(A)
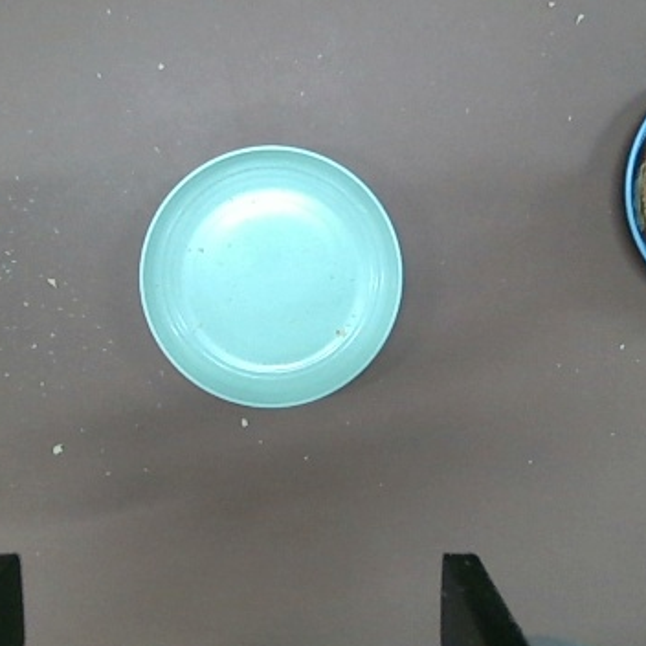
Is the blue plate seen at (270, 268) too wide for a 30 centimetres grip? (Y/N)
N
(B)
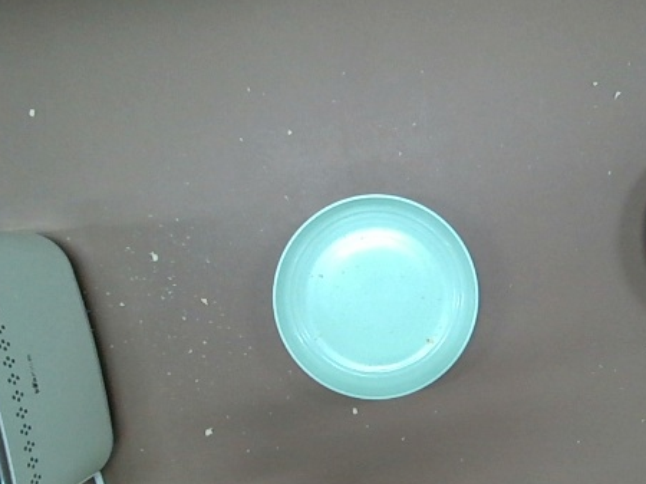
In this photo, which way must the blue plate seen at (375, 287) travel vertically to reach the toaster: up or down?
down
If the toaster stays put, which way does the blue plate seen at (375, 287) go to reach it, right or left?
left
